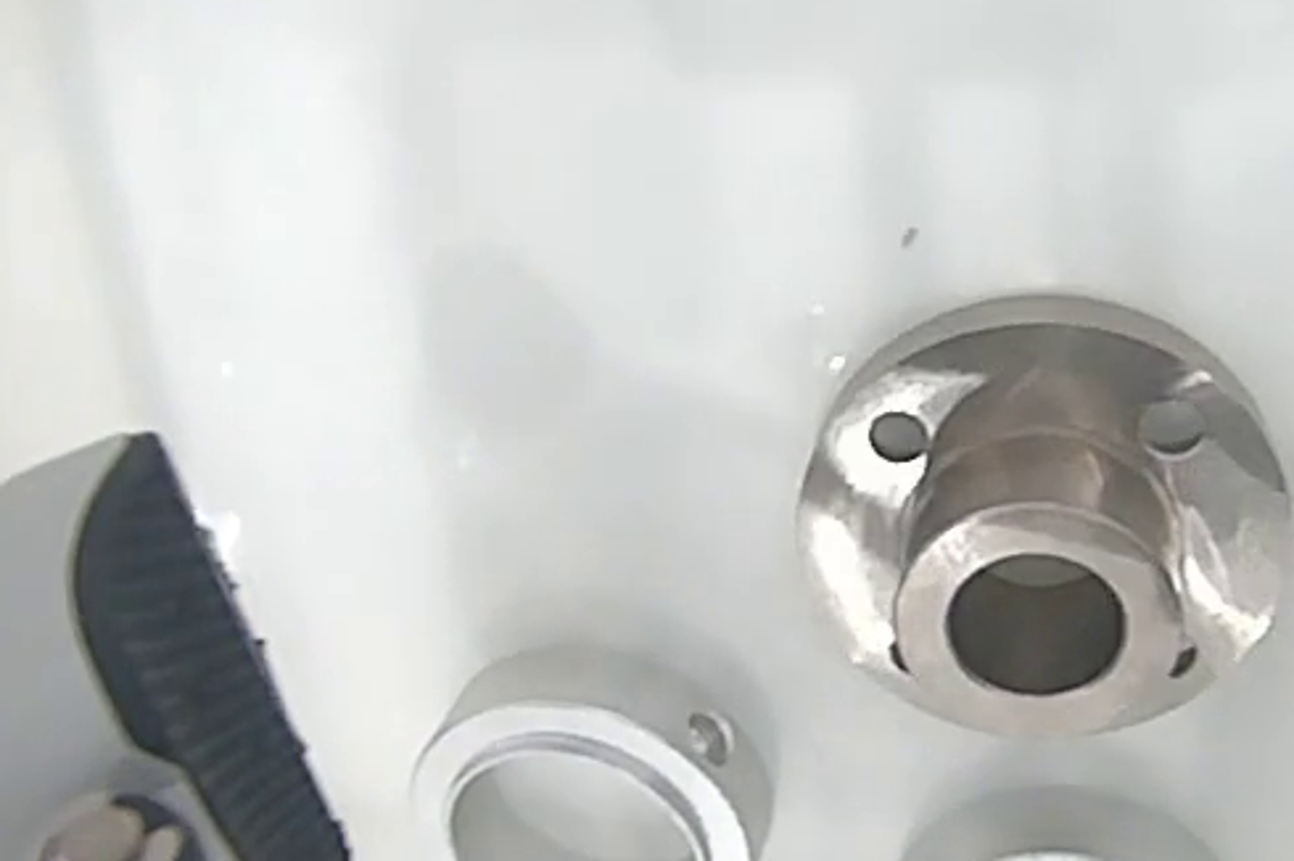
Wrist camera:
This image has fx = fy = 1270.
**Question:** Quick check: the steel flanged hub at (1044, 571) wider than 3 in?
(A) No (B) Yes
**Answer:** A

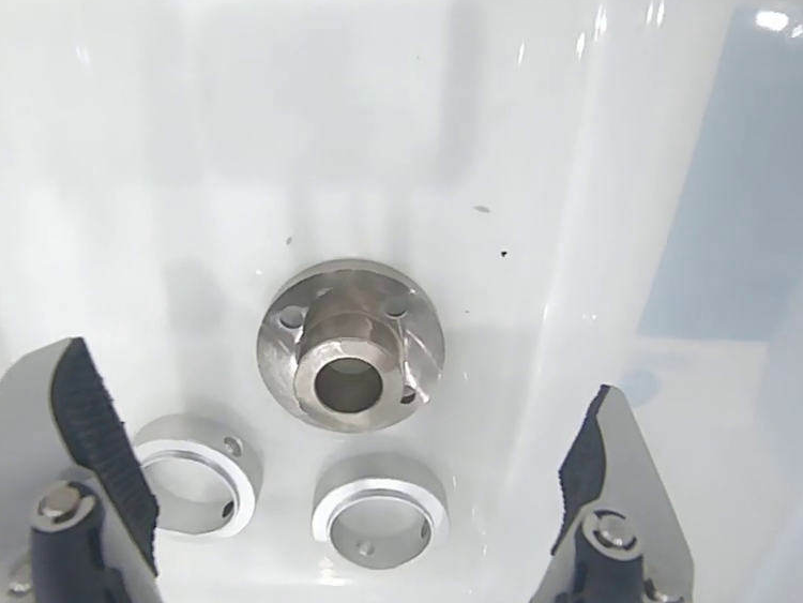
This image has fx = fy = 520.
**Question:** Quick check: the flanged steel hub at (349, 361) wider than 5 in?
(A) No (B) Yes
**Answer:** A

